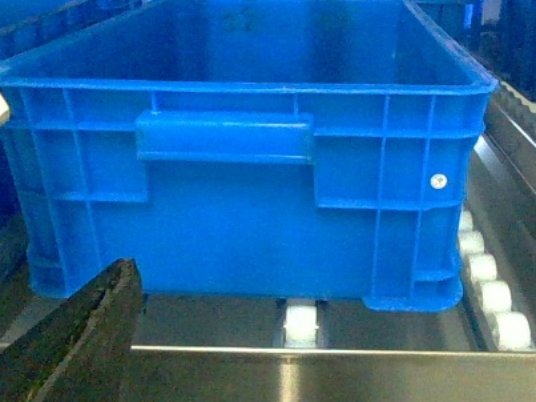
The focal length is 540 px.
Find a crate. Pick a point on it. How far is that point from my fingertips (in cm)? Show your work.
Where the fingertips would meet: at (354, 281), depth ≈ 10.1 cm
Crate: at (273, 144), depth ≈ 30.7 cm
Forward = object depth - fingertip depth = 30.7 - 10.1 = 20.6 cm
Right of the fingertips ≈ -2.8 cm
Down from the fingertips ≈ -3.2 cm
Distance = sqrt(forward^2 + right^2 + down^2) = sqrt(20.6^2 + (-2.8)^2 + (-3.2)^2) = 21.0 cm
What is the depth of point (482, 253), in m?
0.465
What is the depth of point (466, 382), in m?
0.322
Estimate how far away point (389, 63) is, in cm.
73.6
